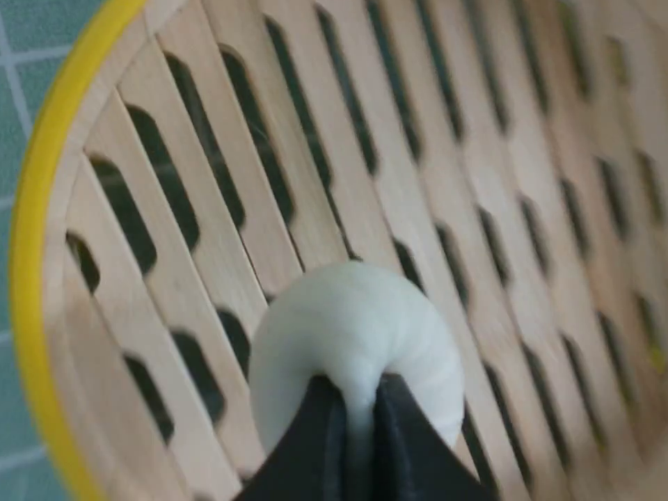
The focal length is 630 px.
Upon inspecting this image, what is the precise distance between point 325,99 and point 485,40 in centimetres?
5.0

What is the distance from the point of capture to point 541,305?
199 mm

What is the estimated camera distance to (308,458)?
0.279 feet

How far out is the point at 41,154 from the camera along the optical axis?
0.457 feet

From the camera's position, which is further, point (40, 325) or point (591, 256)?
point (591, 256)

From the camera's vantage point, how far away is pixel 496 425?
7.91 inches

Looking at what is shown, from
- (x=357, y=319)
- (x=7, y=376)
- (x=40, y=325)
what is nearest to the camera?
(x=357, y=319)

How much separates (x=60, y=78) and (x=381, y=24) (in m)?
0.088

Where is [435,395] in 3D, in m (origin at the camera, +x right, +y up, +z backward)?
(0.020, -0.029, -0.124)

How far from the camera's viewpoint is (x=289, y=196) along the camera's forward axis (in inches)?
7.13

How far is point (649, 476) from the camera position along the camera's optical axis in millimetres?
207

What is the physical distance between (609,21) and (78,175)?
0.158 m

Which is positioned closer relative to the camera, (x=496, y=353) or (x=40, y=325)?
(x=40, y=325)

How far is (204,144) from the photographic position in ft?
0.567

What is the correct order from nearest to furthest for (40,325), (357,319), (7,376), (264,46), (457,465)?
1. (457,465)
2. (357,319)
3. (40,325)
4. (264,46)
5. (7,376)

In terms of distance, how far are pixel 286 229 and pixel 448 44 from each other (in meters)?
0.071

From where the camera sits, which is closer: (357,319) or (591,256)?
(357,319)

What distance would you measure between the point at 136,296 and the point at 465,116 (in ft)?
0.350

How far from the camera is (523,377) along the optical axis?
20.1cm

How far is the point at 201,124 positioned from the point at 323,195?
0.129ft

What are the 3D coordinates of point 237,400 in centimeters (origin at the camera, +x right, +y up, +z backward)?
(-2.7, -4.3, -17.8)

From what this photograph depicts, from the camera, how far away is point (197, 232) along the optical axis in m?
0.175

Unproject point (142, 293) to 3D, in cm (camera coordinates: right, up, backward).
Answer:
(-5.1, -1.2, -16.7)
